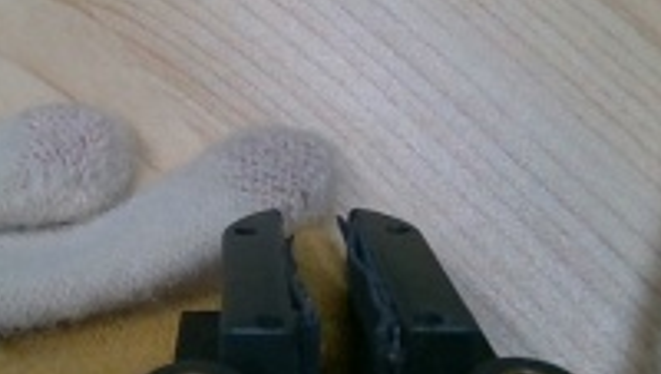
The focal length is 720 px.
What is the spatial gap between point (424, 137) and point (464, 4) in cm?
2.9

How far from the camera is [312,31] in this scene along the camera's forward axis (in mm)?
136

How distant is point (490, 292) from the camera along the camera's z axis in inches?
4.49

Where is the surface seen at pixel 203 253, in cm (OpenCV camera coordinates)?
(-1.6, 0.9, 9.1)

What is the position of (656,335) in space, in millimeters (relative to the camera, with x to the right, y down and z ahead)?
(48, 22, 111)

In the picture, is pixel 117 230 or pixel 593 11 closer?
pixel 117 230

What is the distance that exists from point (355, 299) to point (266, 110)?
51mm

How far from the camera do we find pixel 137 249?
89mm

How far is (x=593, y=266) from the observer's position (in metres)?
0.116

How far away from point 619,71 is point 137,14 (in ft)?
0.290

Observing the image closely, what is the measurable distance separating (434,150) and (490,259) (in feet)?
0.069

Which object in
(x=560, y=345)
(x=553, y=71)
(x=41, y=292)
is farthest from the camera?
(x=553, y=71)

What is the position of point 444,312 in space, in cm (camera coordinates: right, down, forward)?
(1.2, 1.3, 7.6)

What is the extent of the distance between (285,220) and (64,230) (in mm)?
30

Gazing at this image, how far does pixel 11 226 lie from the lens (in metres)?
0.104

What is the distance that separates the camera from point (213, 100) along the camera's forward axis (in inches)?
5.10

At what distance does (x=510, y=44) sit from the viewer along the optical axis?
133 mm

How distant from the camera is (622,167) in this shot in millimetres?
123

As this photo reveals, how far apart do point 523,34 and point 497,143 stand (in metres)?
0.023

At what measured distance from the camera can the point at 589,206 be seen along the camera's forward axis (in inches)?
4.72

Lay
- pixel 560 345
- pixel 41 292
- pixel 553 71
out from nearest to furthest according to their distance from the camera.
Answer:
pixel 41 292 < pixel 560 345 < pixel 553 71

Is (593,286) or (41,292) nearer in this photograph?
(41,292)

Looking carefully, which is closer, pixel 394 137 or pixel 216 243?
pixel 216 243
